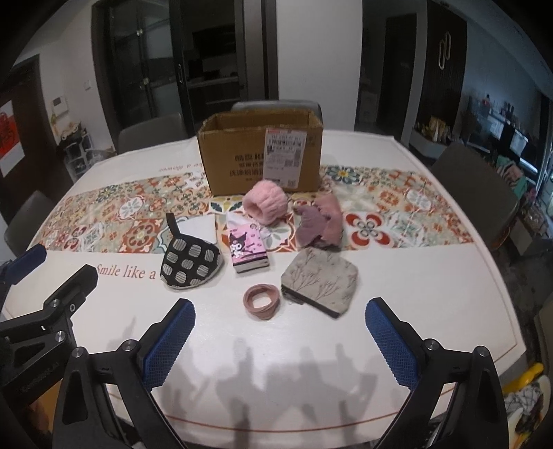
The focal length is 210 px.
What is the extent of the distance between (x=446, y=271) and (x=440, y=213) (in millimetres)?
182

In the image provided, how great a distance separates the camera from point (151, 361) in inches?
2.45

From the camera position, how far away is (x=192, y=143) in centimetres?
69.8

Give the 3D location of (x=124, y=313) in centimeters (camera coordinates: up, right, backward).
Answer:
(-12.1, -25.0, -25.9)

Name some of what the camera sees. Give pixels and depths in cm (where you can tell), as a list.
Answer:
- grey leaf-print pouch [319,279]: 28.9 cm
- desk [432,276]: 29.4 cm
- open cardboard box [261,155]: 37.7 cm
- pink hair ties [261,301]

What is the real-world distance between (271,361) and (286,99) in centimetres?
156.6

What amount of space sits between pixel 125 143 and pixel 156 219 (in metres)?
0.682

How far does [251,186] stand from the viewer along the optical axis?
0.431 metres

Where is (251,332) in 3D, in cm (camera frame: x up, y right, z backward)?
(-12.1, -3.7, -25.3)

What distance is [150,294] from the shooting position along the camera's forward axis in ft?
0.940

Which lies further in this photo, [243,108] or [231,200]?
[243,108]

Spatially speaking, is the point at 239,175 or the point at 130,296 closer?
the point at 130,296

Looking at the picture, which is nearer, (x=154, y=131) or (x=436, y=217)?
(x=436, y=217)

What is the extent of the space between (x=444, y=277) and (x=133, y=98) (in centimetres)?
223.8

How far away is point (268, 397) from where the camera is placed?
195 millimetres

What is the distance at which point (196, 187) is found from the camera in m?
0.482

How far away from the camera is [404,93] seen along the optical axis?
2.028 m

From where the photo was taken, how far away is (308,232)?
34.4cm
